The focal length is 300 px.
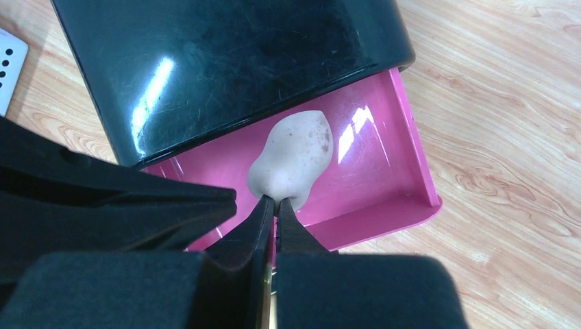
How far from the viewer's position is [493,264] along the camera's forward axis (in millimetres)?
322

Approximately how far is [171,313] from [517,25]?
1.279ft

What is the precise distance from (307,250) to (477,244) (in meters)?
0.324

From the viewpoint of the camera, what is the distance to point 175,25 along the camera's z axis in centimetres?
15.7

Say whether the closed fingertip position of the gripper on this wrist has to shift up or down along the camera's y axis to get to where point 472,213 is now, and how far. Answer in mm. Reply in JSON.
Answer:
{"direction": "down", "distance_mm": 36}

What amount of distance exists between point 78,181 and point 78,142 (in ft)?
1.196

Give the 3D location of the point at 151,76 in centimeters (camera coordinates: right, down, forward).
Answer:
(-7.6, -4.8, 16.3)

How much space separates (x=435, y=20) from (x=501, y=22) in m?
0.063

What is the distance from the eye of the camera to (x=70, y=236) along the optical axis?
76 mm

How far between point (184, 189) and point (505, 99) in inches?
13.05

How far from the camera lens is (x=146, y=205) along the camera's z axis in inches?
4.24

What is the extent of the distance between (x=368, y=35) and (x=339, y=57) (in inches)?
0.72

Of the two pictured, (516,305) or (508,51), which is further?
(516,305)

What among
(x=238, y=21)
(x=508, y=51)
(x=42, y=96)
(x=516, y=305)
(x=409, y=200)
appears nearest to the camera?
(x=238, y=21)

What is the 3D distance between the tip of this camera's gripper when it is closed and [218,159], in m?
0.086

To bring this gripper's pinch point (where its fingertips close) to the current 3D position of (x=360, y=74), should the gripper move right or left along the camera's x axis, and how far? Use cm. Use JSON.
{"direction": "right", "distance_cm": 4.3}

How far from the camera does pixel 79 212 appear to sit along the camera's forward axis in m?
0.083

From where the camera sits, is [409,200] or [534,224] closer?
[409,200]

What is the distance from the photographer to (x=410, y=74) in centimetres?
31.4

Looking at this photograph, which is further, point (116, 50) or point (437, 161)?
point (437, 161)

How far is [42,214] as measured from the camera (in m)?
0.072

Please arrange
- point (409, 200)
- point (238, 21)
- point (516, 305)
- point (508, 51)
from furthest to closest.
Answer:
point (516, 305)
point (508, 51)
point (409, 200)
point (238, 21)

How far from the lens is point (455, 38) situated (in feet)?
0.994

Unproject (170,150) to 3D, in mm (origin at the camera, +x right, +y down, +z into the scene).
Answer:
(-67, -7, 167)

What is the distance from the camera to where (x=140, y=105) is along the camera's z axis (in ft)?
0.544

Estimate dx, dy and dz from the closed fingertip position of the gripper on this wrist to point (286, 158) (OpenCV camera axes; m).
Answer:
(0.005, -0.022, -0.009)

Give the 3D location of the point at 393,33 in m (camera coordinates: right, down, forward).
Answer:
(0.054, -0.066, 0.150)
